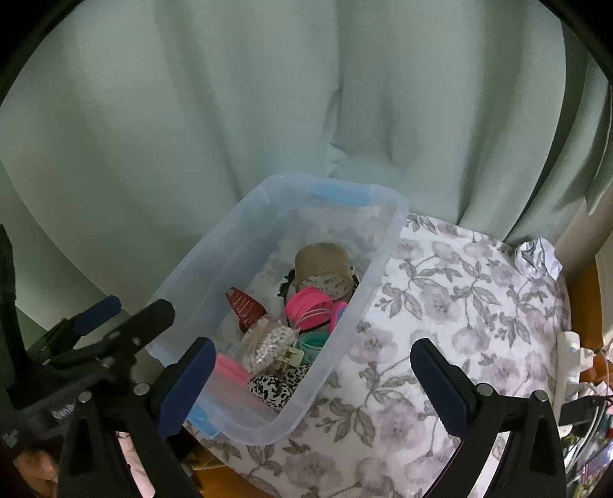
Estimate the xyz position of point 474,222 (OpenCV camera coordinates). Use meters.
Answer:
(0.313, -0.090, 0.367)

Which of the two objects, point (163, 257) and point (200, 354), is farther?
point (163, 257)

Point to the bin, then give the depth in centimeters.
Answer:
(383, 245), 21.4 centimeters

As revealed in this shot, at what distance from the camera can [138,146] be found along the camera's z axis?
8.45 inches

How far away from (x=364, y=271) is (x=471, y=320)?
201 mm

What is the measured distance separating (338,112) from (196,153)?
0.259 m

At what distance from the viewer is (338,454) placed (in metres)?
0.228

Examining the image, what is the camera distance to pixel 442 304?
329 millimetres

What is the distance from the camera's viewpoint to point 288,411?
14.0 cm

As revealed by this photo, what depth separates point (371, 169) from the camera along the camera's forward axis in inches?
16.64

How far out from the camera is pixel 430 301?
1.106 feet

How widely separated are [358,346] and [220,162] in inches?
14.62

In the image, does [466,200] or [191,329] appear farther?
[466,200]

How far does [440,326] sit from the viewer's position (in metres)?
0.309

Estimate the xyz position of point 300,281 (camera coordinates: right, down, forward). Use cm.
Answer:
(-1.5, 1.7, 32.3)

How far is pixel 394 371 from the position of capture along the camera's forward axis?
285mm

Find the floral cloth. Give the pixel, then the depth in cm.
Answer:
[459,287], 33.9 cm

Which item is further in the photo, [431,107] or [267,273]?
[267,273]

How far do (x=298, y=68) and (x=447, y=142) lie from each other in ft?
0.872
